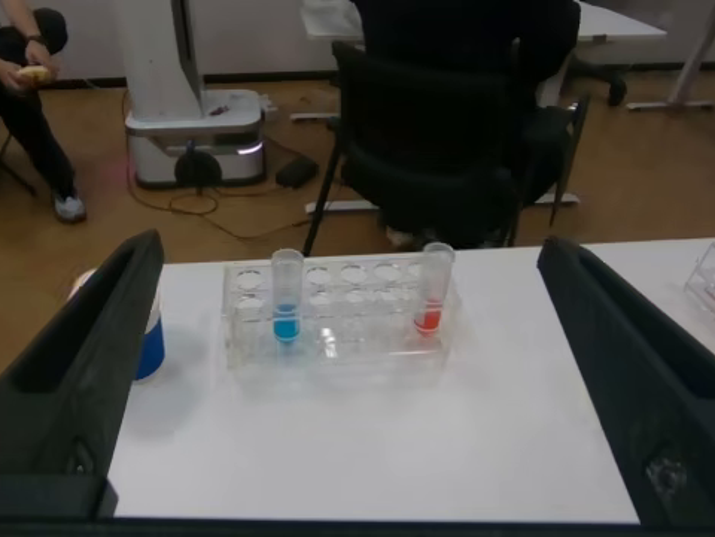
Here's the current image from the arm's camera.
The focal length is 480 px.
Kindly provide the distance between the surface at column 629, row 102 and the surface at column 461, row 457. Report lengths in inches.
Around 130.6 in
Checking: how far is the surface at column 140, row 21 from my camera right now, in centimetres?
Around 166.2 cm
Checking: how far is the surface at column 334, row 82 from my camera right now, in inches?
Around 125.2 in
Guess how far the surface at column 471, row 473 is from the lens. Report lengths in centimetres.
Around 43.0 cm
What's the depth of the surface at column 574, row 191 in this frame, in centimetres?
Around 224.9 cm
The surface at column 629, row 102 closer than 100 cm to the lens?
No
